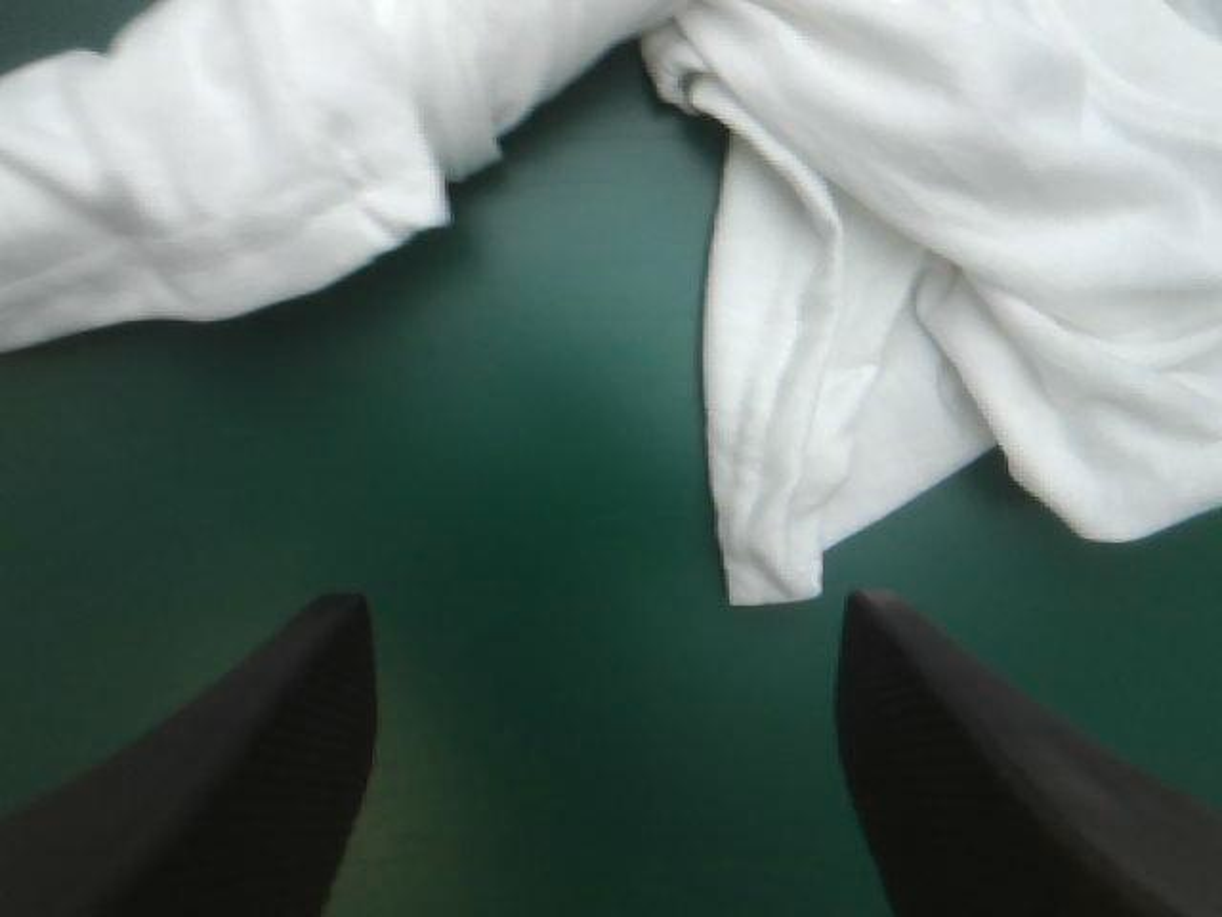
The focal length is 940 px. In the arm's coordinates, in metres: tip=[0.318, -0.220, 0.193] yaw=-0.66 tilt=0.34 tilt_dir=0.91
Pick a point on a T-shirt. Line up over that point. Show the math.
T-shirt: at (917, 249)
Going straight down, the gripper lands at: (609, 528)
Error right in the image ≈ 0.076 m
Error up in the image ≈ 0.065 m
Image right, in the arm's axes = (cos(yaw), sin(yaw)) = (cos(-0.66), sin(-0.66)) = (0.790, -0.613)
Image up, in the arm's axes = (-sin(yaw), cos(yaw)) = (0.613, 0.790)
Move = error right · image right + error up · image up = 0.076 · (0.790, -0.613) + 0.065 · (0.613, 0.790) = (0.100, 0.005) m
Goal = tip + move = (0.318, -0.220) + (0.100, 0.005) = (0.418, -0.215) m
Length of the move = √(0.100² + 0.005²) = 0.100 m
Already lined up (within 0.02 m)? 0.100 ≥ 0.02, so no
